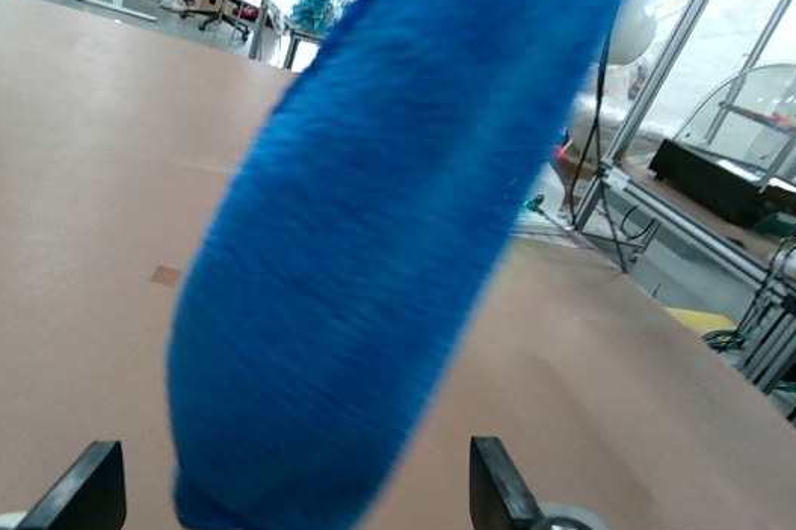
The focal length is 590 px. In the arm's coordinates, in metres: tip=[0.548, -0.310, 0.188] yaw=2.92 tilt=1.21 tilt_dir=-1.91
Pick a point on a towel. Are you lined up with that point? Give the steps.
Towel: at (379, 240)
Going straight down, the gripper lands at: (300, 451)
Gap right in the image ≈ -0.002 m
Gap up in the image ≈ -0.010 m, after correcting for the viewing angle (in raw pixels, the point is above the landing spot)
Image right, in the arm's axes = (cos(yaw), sin(yaw)) = (cos(2.92), sin(2.92)) = (-0.976, 0.220)
Image up, in the arm's axes = (-sin(yaw), cos(yaw)) = (-0.220, -0.976)
Move = gap right × image right + gap up × image up = -0.002 × (-0.976, 0.220) + (-0.010) × (-0.220, -0.976) = (0.004, 0.009) m
Target = tip + move = (0.548, -0.310) + (0.004, 0.009) = (0.552, -0.301) m
Distance to move = √(0.004² + 0.009²) = 0.010 m
Lined up (within 0.02 m)? 0.010 < 0.02, so yes
